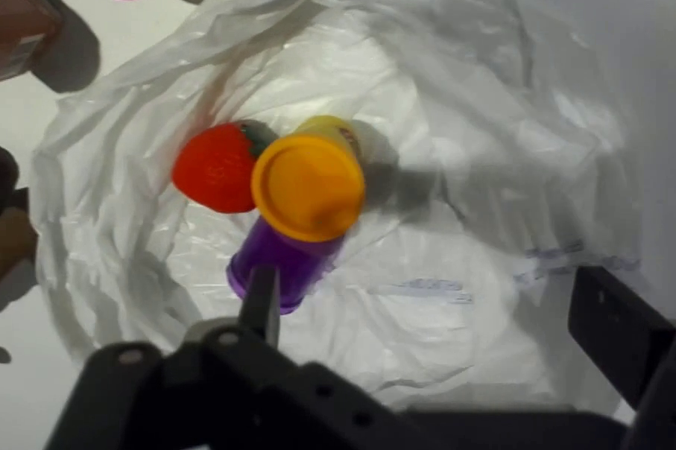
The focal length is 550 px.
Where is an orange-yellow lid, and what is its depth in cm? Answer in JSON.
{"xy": [308, 188], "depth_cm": 24.7}
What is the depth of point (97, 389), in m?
0.097
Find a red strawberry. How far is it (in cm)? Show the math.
Pixel: (216, 168)
Endpoints: (209, 208), (227, 122)
Apparent size = √((227 - 209)² + (208 - 122)²) = 88 px
Real size ≈ 4.4 cm
Depth = focal length × real size / apparent size = 550 × 4.4 / 88 = 27.5 cm
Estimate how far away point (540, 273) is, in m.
0.273
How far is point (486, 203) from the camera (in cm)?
27.3
